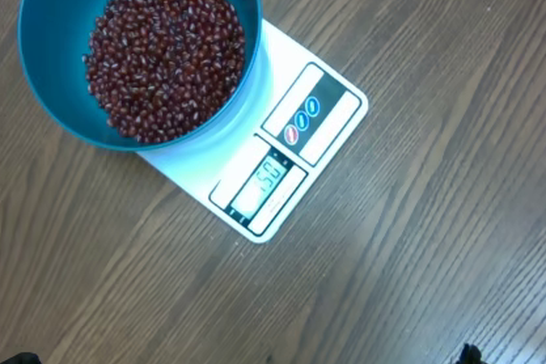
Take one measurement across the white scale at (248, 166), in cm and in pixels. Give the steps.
True span ~ 15.2 cm
Edge pixels: (200, 202), (313, 55)
Span in pixels = sqrt((313 - 200)**2 + (202 - 55)**2) = 185 px
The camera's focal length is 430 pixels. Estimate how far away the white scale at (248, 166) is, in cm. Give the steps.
Depth = focal length * true span / span in pixels = 430 * 15.2 / 185 = 35.3 cm
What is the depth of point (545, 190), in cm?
34.4
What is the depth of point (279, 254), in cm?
36.9
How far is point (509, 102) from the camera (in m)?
0.347
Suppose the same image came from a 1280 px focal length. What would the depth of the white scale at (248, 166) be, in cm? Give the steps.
Depth = focal length * true span / span in pixels = 1280 * 15.2 / 185 = 105.2 cm
